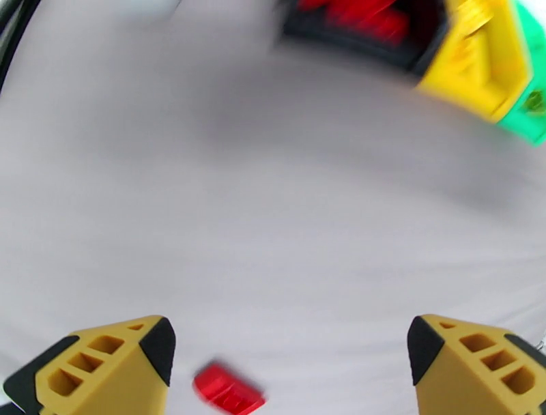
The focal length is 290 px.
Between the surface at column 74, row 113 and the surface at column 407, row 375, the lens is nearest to the surface at column 74, row 113.
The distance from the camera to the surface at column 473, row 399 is 4.5 cm.
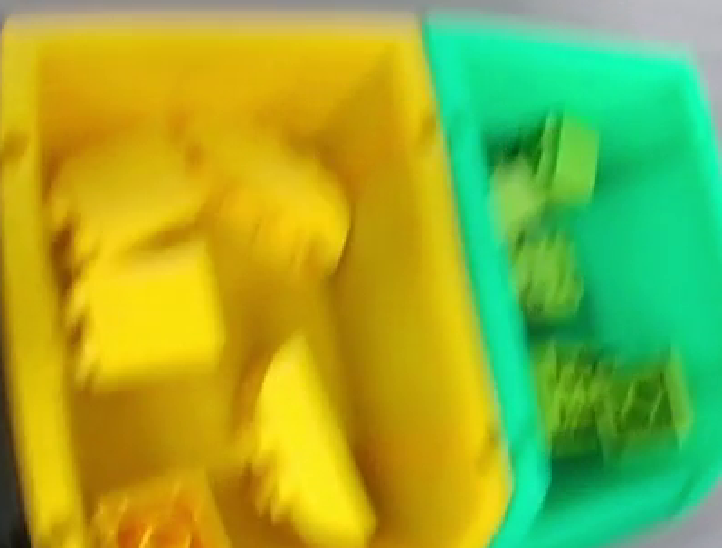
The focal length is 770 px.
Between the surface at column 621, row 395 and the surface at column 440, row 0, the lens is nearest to the surface at column 621, row 395.
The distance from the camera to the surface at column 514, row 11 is 34.8 cm.
